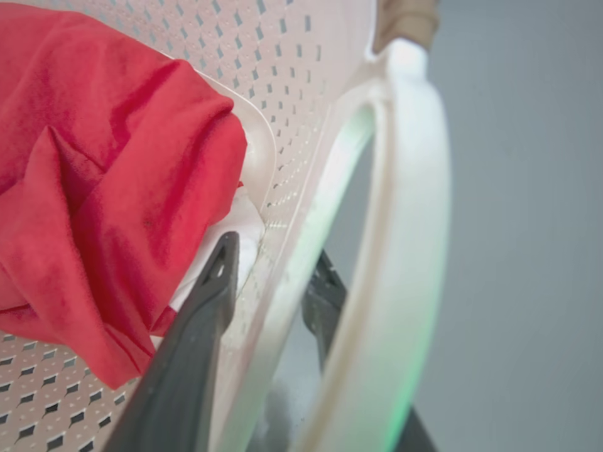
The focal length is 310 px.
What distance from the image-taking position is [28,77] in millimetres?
187

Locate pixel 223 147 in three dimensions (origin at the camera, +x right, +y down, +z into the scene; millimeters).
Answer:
(-54, -55, 208)

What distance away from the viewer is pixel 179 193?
0.199m

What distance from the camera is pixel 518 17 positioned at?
0.495 metres

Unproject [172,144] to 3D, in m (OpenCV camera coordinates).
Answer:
(-0.085, -0.054, 0.194)

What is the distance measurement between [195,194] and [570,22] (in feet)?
2.140

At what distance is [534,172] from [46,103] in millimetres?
606

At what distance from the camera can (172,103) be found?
203 millimetres

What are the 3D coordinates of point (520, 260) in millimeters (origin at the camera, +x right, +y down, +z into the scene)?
(315, 49, 481)

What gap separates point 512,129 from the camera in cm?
49.2

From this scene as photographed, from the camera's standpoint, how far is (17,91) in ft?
0.608

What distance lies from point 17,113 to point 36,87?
0.023m

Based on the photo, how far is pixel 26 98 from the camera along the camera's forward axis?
0.187m

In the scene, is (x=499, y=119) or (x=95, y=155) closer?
(x=95, y=155)

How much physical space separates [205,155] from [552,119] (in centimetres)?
54.5

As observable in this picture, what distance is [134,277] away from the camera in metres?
0.184

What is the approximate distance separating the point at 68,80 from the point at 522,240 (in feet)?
1.910

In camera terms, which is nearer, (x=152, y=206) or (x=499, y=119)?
(x=152, y=206)

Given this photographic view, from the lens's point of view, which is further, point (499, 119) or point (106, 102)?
point (499, 119)

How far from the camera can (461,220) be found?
471 millimetres

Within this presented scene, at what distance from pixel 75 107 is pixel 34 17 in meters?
0.093
